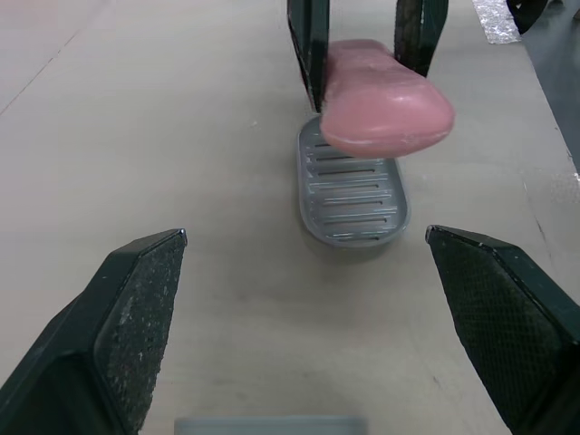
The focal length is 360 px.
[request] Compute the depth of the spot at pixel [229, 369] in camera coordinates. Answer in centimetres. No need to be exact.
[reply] 14 centimetres.
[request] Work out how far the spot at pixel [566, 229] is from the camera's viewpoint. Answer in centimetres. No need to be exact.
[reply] 17 centimetres.
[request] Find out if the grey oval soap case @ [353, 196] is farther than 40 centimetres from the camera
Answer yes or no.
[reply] No.
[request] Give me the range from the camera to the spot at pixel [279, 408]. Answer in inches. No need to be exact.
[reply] 5 inches.
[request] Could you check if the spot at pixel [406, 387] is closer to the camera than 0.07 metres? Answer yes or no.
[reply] No.
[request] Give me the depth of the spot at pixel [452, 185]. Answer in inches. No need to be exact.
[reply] 8 inches.
